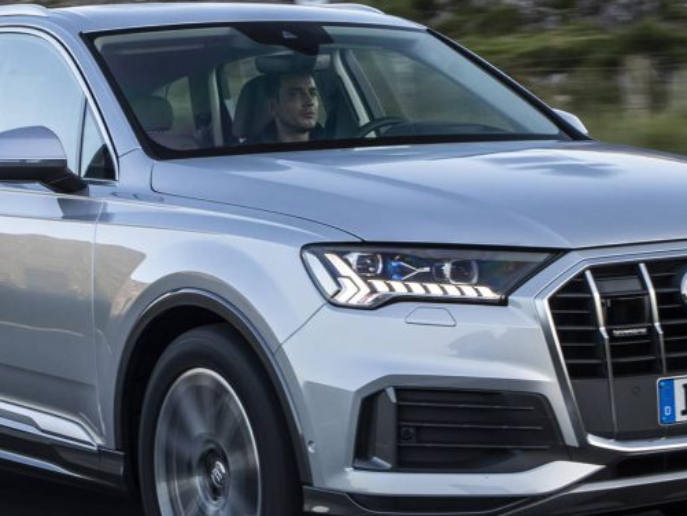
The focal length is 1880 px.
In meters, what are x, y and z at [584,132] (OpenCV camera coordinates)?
(0.80, -0.42, 6.23)

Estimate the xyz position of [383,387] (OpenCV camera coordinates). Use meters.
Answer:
(0.09, 0.30, 4.36)

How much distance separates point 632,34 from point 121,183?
79.0ft

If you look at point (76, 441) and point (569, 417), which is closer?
point (569, 417)

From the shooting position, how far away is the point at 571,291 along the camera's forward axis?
437 centimetres

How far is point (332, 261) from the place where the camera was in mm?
4492

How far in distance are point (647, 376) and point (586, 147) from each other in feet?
4.38

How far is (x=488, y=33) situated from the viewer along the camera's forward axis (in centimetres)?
3273

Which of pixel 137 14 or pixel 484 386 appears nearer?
pixel 484 386

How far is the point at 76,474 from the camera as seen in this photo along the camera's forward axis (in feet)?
17.9

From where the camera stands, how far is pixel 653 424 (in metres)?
4.43

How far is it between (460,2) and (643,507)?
104 ft

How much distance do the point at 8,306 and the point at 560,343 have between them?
6.59 ft

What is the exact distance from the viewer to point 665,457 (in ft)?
14.6

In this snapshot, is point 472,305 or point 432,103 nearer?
point 472,305

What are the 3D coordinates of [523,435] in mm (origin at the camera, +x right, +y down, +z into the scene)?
(415, 410, 4352)

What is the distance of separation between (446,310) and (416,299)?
0.08 meters

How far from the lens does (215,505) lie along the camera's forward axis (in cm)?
491

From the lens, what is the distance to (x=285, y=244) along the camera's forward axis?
4.61 meters

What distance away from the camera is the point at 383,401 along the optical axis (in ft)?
14.3

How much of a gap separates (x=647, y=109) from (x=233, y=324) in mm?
9463
